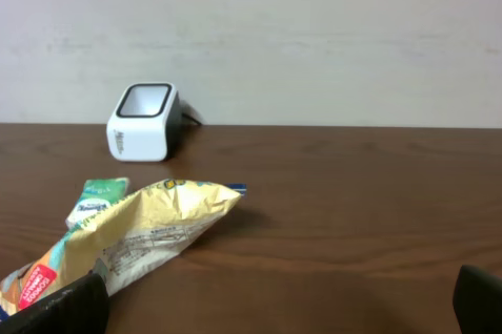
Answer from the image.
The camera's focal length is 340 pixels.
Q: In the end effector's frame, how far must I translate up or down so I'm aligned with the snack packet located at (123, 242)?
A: down by 3.7 in
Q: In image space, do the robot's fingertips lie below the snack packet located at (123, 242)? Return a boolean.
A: true
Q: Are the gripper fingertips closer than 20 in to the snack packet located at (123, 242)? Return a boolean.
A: true
